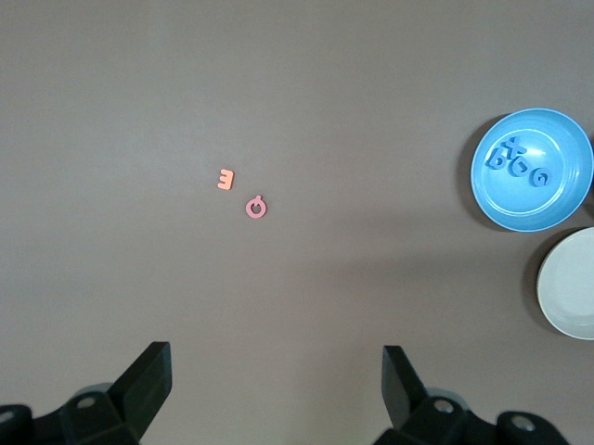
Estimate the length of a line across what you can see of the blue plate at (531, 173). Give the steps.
True span ≈ 19.6 cm
Edge pixels: (487, 215), (577, 124)
Apparent span = √((577 − 487)² + (215 − 124)²) = 128 px
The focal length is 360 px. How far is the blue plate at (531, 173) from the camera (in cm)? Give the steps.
Distance = focal length × true span ÷ apparent span = 360 × 19.6 ÷ 128 = 55.1 cm
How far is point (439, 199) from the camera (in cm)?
60.8
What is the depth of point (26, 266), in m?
0.623
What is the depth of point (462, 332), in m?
0.638
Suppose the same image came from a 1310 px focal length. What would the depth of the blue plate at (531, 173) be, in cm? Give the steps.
Distance = focal length × true span ÷ apparent span = 1310 × 19.6 ÷ 128 = 200.6 cm
